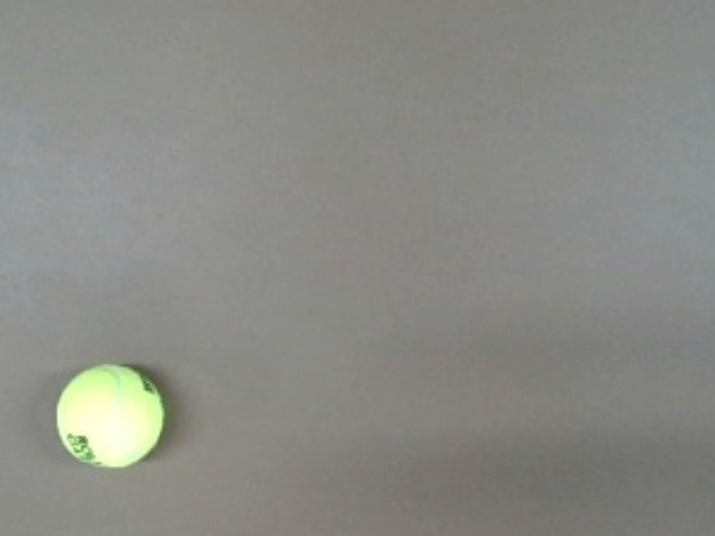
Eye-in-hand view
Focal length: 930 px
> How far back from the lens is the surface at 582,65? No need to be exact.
approximately 26 inches
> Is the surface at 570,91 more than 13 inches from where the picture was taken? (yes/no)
yes
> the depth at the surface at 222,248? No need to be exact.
approximately 25 inches
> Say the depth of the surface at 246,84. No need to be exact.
approximately 25 inches
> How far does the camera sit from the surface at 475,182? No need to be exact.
approximately 26 inches
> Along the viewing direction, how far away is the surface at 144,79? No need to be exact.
approximately 25 inches
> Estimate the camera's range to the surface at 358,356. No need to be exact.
approximately 25 inches
